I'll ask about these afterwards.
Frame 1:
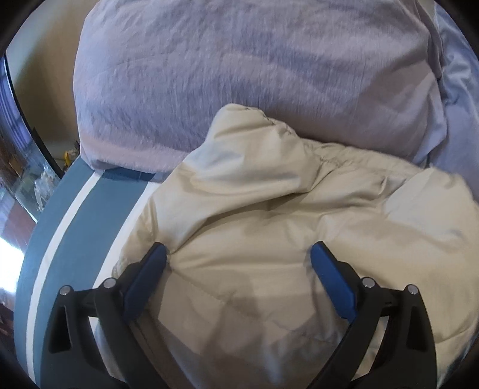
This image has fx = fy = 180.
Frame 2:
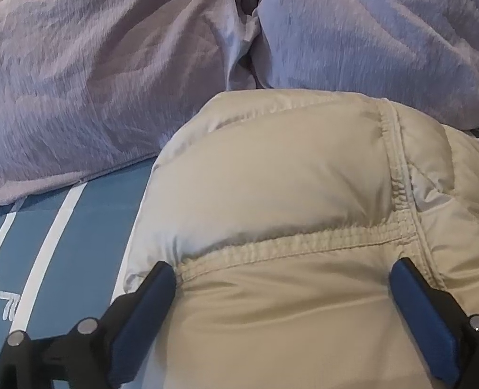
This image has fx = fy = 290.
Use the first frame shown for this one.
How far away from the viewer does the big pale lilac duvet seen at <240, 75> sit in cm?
The depth is 13.3 cm.
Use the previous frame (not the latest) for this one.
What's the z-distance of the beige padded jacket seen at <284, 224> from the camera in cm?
12.3 cm, roughly.
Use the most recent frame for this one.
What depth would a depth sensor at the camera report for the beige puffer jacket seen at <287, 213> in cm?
11.3 cm.
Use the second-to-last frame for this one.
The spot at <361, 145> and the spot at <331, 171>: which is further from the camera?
My answer is the spot at <361, 145>.
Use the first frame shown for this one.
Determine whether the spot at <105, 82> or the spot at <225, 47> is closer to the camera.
It looks like the spot at <225, 47> is nearer.
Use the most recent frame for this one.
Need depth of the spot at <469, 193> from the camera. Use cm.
Roughly 11.2 cm.
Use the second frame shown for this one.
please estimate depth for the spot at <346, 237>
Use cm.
Looks like 11.1 cm.
